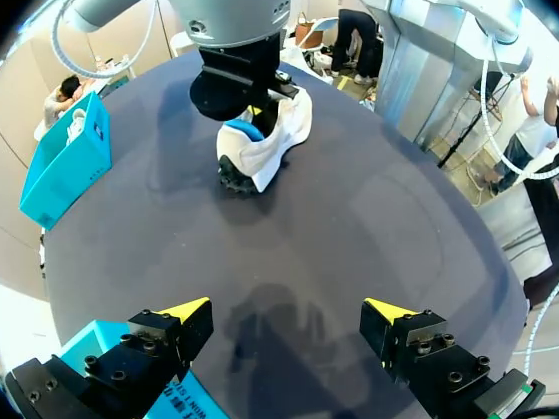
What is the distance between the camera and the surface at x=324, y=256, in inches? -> 12.0 inches.
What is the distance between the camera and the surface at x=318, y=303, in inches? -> 10.7 inches.
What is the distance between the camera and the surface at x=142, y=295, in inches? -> 10.6 inches.
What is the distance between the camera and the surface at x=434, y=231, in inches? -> 12.7 inches.
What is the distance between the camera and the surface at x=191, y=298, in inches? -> 10.8 inches.
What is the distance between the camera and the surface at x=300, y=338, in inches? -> 9.8 inches.
